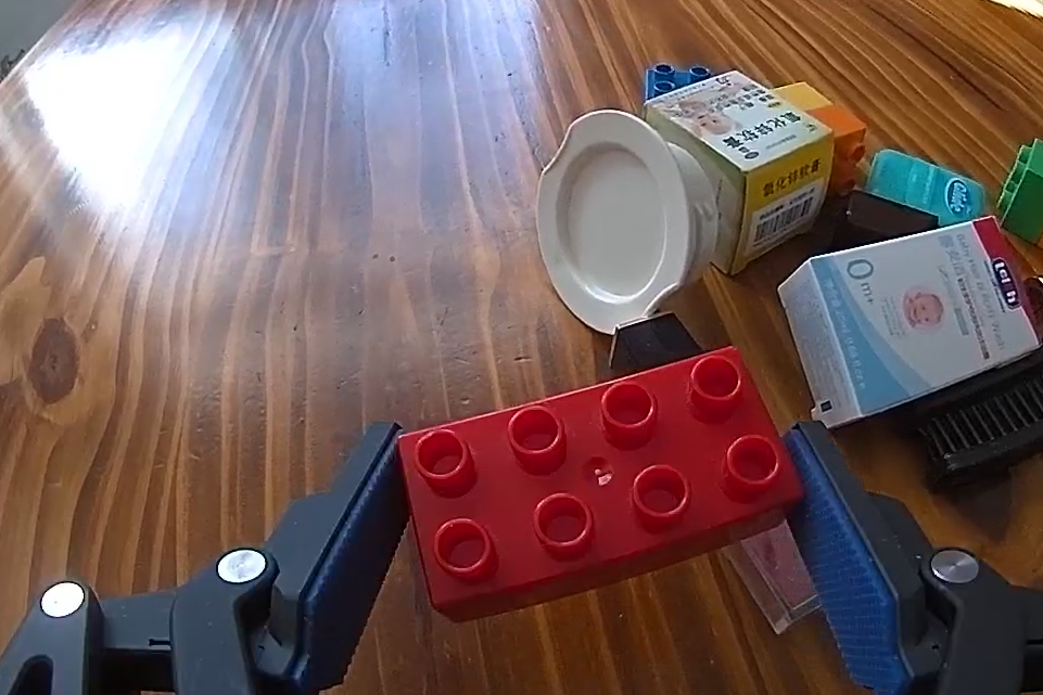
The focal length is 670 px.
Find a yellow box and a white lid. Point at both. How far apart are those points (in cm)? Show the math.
Yellow box: at (762, 154), depth ≈ 20.1 cm
White lid: at (623, 217), depth ≈ 19.7 cm
Gap across the image ≈ 4.8 cm
Depth gap = 20.1 − 19.7 = 0.4 cm
Total distance = √(gap across the image² + depth gap²) = √(4.8² + 0.4²) = 4.8 cm
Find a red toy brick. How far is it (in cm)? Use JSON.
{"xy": [593, 486], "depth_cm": 10.1}
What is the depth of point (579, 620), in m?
0.144
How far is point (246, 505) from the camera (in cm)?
16.1
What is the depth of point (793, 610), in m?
0.129
